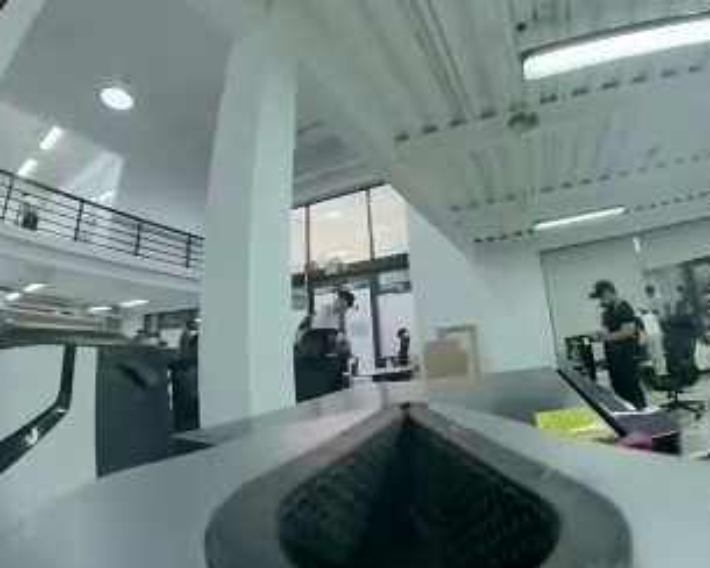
**Question:** camera to the surface at (289, 15) distance pls
Answer in meters. Answer in JSON.
**Answer:** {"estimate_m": 1.4}

**Question:** camera to the surface at (634, 73) distance pls
Answer in meters. Answer in JSON.
**Answer:** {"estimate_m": 1.8}

**Question:** camera to the surface at (308, 180) distance pls
Answer in meters. Answer in JSON.
**Answer:** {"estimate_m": 7.4}

**Question:** camera to the surface at (84, 250) distance pls
Answer in meters. Answer in JSON.
**Answer:** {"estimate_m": 5.4}

**Question:** camera to the surface at (301, 175) distance pls
Answer in meters. Answer in JSON.
**Answer:** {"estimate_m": 7.4}

**Question:** camera to the surface at (585, 119) distance pls
Answer in meters. Answer in JSON.
**Answer:** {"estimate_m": 2.1}

**Question:** Distance of the surface at (273, 201) from the lens, in meters? Answer in JSON.
**Answer:** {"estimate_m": 1.3}

**Question:** How far is the surface at (634, 73) away from the surface at (273, 201), in meters? Answer in JSON.
**Answer:** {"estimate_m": 2.7}

